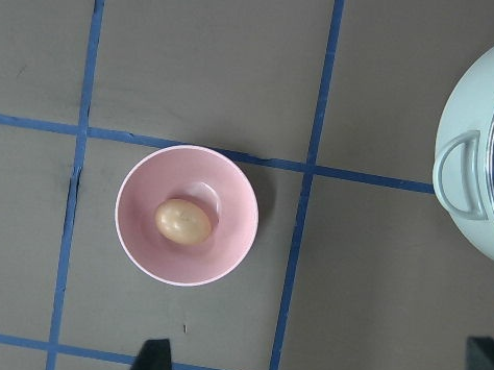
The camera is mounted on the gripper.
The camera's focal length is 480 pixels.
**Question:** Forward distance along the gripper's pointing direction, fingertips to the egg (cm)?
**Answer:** about 31.6 cm

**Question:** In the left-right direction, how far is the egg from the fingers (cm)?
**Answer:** left by 10.6 cm

